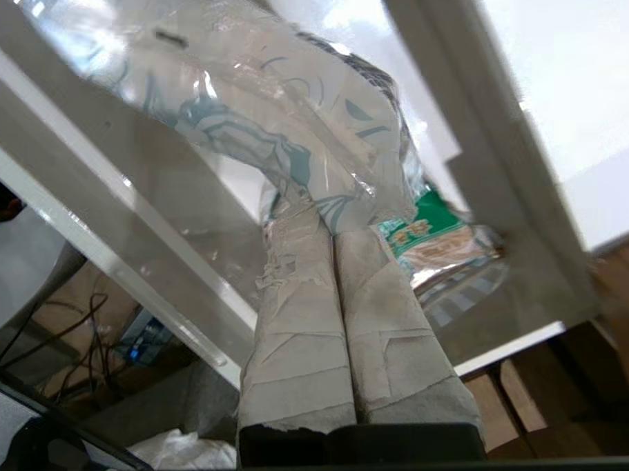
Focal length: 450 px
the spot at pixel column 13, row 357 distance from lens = 104.1 centimetres
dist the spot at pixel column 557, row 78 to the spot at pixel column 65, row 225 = 31.7 centimetres
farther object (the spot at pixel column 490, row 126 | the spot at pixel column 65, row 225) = the spot at pixel column 490, row 126
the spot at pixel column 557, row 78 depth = 25.2 centimetres
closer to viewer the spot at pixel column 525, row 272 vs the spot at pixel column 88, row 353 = the spot at pixel column 525, row 272
